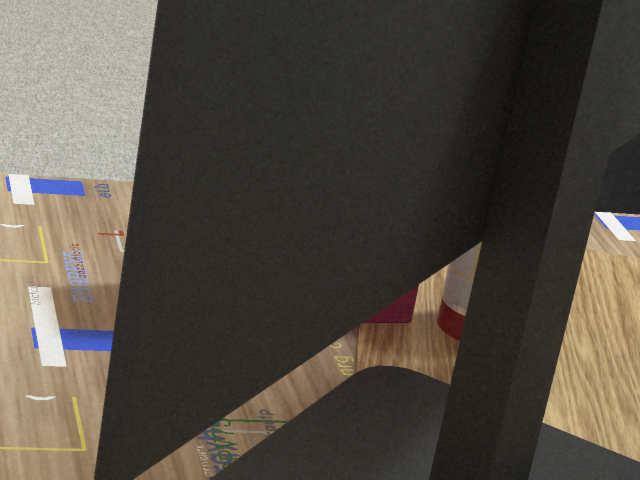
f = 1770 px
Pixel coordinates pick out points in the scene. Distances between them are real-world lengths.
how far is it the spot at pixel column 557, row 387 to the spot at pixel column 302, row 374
13.4 centimetres.

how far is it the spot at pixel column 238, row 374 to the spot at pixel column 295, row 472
25.0 centimetres.

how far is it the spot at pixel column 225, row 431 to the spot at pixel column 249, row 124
36.0 centimetres.

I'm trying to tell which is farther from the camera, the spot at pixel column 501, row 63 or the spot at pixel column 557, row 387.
The spot at pixel column 557, row 387.

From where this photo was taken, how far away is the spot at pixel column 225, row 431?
82.4 centimetres.

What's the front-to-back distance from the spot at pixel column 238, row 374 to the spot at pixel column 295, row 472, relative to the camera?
24.2 centimetres.

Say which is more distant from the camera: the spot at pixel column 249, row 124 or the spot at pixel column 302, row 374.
The spot at pixel column 302, row 374.

